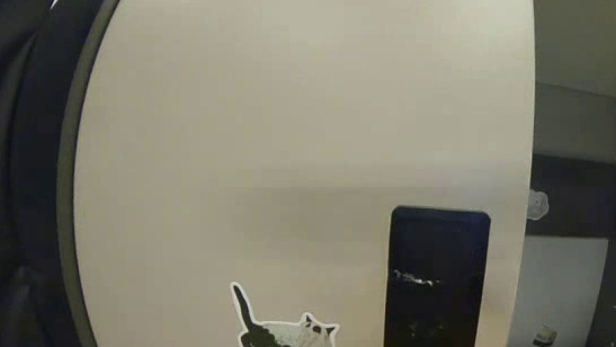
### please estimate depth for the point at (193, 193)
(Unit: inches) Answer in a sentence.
In camera coordinates, the point at (193, 193) has a depth of 7.0 inches.

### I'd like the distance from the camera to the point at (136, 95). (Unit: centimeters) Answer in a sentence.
The point at (136, 95) has a depth from the camera of 19.7 centimeters.

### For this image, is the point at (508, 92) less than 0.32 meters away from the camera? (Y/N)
Y

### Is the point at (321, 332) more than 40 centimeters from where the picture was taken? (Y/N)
N

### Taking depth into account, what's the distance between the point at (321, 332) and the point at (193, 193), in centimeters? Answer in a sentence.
The point at (193, 193) lies at a distance from the point at (321, 332) of about 10.0 centimeters.

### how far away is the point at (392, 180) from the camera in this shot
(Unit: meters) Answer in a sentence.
The camera sees the point at (392, 180) at a depth of 0.148 meters.

